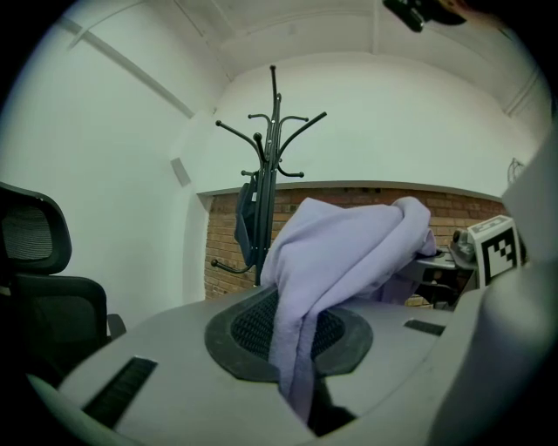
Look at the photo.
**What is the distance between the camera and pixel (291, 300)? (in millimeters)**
85 mm.

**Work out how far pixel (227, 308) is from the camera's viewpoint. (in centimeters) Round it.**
7 cm.

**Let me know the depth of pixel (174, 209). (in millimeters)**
870 mm.

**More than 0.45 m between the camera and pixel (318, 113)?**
Yes.

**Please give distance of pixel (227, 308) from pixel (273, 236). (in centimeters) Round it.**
75 cm.

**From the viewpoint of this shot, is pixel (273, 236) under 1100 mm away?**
Yes.

